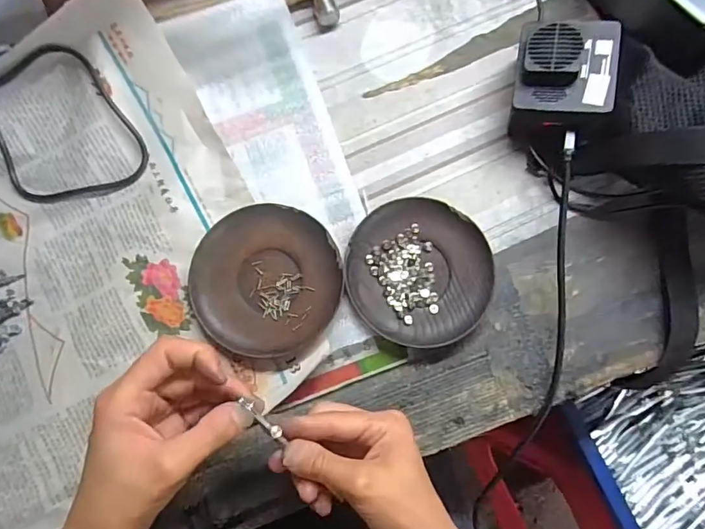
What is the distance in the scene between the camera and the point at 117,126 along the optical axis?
0.40 m

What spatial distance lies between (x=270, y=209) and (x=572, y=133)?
0.805ft

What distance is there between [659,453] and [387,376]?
32.0 cm

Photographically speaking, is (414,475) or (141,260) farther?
(141,260)

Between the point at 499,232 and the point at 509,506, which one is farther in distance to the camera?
the point at 509,506

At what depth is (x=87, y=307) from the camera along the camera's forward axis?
1.249ft

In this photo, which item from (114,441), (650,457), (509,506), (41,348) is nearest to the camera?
(114,441)

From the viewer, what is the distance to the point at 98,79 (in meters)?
0.39

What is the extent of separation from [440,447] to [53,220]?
36.2 centimetres

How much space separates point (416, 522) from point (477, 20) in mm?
407

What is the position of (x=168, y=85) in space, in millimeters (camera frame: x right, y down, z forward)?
(-151, -147, 399)

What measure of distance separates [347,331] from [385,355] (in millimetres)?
38

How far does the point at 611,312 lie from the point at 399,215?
0.19 metres

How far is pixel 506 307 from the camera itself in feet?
1.30

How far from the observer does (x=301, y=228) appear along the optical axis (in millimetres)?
385

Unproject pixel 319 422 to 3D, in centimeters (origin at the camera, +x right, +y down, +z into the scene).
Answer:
(-2.1, 9.9, 30.2)

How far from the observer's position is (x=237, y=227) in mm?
383

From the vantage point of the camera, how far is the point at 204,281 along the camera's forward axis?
1.245ft

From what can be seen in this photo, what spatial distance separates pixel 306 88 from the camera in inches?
16.54

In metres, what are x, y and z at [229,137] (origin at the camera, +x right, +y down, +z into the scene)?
(-0.104, -0.107, 0.412)

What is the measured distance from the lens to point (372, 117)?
422 millimetres

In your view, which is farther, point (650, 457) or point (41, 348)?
point (650, 457)

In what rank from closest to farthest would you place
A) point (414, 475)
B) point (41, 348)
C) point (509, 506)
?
point (414, 475)
point (41, 348)
point (509, 506)
